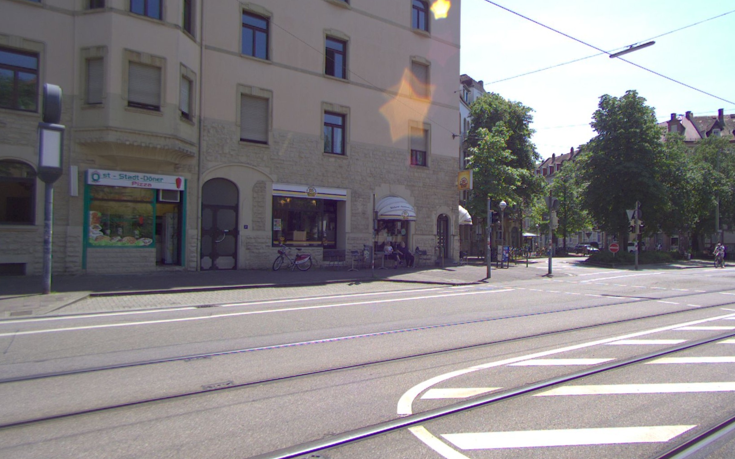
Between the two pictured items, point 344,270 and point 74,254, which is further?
point 344,270

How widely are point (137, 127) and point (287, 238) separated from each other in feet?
22.7

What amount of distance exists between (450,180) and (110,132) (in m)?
16.2

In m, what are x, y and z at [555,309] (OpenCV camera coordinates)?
(3.84, 1.57, 8.86)

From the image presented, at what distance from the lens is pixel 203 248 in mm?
17991

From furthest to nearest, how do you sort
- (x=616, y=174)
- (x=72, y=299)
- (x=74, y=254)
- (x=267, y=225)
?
(x=616, y=174) → (x=267, y=225) → (x=74, y=254) → (x=72, y=299)

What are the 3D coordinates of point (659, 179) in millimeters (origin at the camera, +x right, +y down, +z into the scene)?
(26724, -4373, 39349)

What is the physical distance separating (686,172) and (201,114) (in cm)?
3828

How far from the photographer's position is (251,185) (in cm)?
1876

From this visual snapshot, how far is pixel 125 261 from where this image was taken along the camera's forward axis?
53.3 ft

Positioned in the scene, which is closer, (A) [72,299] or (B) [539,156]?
(A) [72,299]

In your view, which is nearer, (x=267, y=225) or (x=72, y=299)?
(x=72, y=299)

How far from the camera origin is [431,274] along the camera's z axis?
18.4 meters

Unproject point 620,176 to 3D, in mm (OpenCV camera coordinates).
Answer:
(19582, -3959, 33446)

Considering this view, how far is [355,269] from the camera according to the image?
739 inches

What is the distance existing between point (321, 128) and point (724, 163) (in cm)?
4489

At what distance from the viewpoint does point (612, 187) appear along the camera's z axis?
33888 millimetres

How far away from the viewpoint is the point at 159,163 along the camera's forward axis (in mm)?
16852

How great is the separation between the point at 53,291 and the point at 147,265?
17.6ft

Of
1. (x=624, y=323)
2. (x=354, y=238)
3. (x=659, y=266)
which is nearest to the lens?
(x=624, y=323)

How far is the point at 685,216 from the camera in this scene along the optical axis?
40950 mm

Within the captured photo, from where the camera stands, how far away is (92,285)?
1199cm

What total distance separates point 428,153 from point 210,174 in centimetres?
1132
